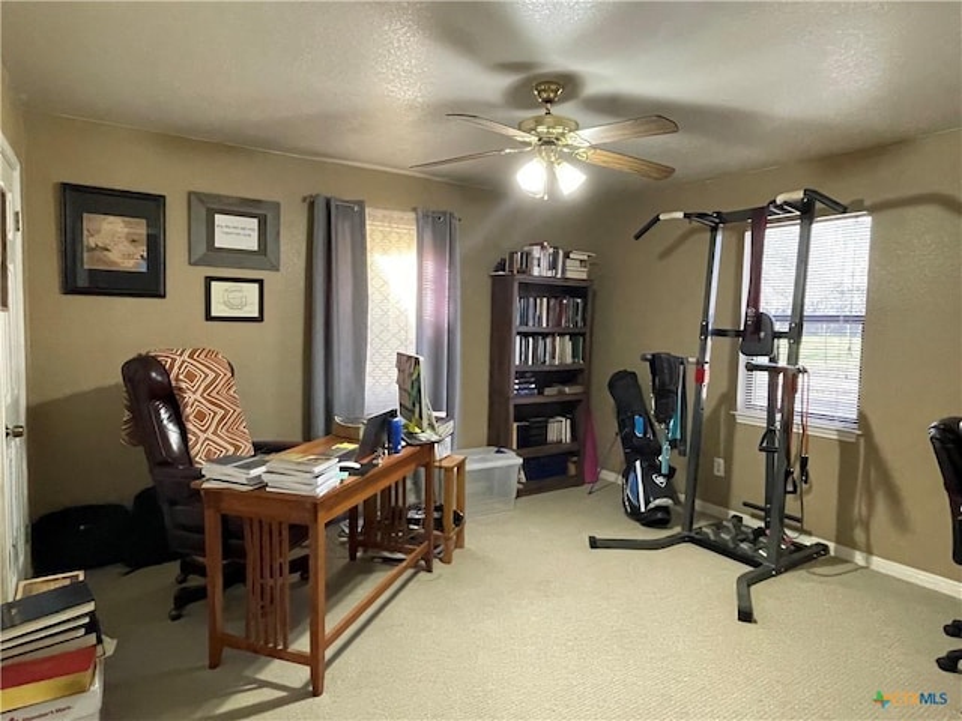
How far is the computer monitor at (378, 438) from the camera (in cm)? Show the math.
Edge pixels: (396, 409), (356, 460)
Real size ~ 29.8 cm
Size in pixels = sqrt((396 - 356)**2 + (460 - 409)**2) = 65 px
Focal length ~ 580 px
Distance = focal length * real size / size in pixels = 580 * 29.8 / 65 = 265.9 cm
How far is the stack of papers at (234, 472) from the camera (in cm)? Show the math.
Edge pixels: (200, 472), (265, 470)
Real size ~ 24.7 cm
Size in pixels = sqrt((265 - 200)**2 + (472 - 470)**2) = 65 px
Distance = focal length * real size / size in pixels = 580 * 24.7 / 65 = 220.4 cm
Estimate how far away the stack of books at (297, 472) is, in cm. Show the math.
Edge pixels: (263, 470), (342, 478)
Real size ~ 29.2 cm
Size in pixels = sqrt((342 - 263)**2 + (478 - 470)**2) = 79 px
Distance = focal length * real size / size in pixels = 580 * 29.2 / 79 = 214.4 cm
